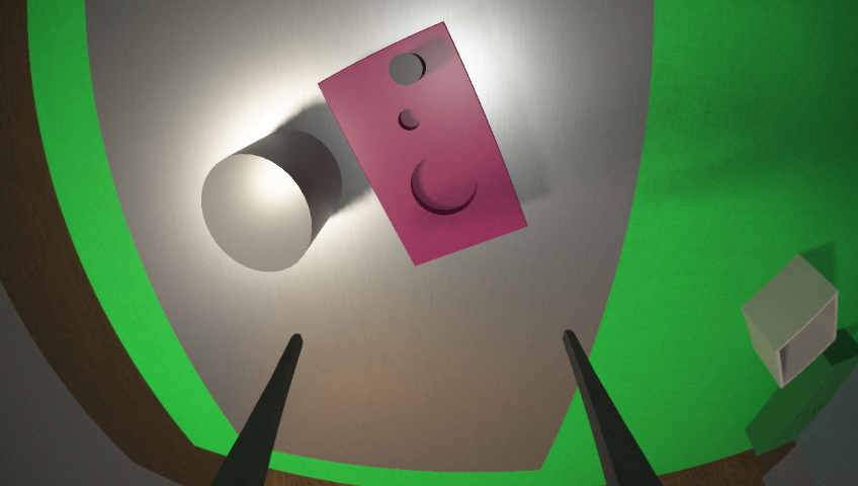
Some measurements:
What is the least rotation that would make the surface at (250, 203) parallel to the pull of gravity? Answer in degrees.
90
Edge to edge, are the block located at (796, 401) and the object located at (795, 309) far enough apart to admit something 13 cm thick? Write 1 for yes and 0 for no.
0
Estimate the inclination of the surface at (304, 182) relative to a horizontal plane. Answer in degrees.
90
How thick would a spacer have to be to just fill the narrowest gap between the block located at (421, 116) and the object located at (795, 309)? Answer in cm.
20
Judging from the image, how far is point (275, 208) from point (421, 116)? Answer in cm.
7
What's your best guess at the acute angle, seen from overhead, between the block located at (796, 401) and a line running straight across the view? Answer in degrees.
88
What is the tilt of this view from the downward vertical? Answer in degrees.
29
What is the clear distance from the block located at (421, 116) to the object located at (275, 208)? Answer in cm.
2
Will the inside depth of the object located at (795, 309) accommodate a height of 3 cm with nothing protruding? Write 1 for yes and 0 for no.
1
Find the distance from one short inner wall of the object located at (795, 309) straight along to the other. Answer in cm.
6
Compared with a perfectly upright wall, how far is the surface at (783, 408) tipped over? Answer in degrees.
0
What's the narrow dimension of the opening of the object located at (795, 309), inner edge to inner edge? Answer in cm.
6
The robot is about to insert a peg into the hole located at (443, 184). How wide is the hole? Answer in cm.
3
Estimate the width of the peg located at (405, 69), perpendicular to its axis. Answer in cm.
1
